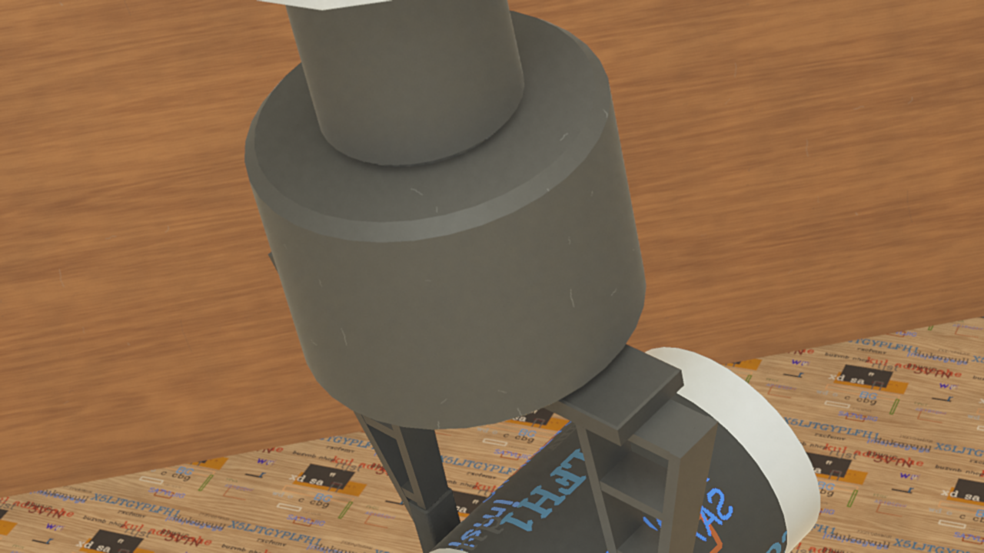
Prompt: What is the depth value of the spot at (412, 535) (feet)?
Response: 7.7 ft

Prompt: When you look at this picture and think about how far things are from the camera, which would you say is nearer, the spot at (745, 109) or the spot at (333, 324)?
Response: the spot at (333, 324)

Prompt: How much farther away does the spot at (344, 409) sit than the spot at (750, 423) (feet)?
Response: 6.0 ft

